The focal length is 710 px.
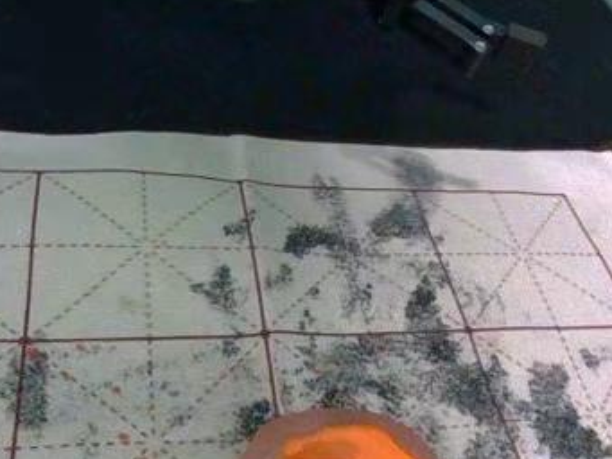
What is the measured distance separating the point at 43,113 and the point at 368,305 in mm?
202

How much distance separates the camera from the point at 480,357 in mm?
320

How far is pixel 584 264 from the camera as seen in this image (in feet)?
1.248

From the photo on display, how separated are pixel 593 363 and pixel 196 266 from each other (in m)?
0.194

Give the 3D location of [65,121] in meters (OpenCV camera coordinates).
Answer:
(-0.126, -0.056, 0.384)

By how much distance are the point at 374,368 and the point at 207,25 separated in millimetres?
275

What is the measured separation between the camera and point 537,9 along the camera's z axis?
0.599m

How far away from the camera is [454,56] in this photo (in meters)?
0.311

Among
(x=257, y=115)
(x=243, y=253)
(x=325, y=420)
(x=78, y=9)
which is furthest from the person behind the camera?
(x=78, y=9)

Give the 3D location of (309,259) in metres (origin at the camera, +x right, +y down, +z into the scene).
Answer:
(0.002, 0.015, 0.345)

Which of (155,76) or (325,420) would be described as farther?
(155,76)

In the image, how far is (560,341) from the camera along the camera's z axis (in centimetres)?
33.7

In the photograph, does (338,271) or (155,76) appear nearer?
(338,271)

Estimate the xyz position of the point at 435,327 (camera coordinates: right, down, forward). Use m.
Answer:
(0.061, 0.046, 0.328)

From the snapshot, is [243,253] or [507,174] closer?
[243,253]

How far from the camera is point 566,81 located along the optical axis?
521mm

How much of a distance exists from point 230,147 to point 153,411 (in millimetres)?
170

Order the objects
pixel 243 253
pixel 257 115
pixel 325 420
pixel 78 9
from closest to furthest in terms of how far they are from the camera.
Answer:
pixel 325 420
pixel 243 253
pixel 257 115
pixel 78 9

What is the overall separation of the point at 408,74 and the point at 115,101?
194mm

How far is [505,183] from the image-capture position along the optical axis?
0.420 meters

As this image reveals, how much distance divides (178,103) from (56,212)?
0.110 meters

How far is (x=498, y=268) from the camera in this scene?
36.6cm

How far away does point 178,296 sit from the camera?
1.029ft
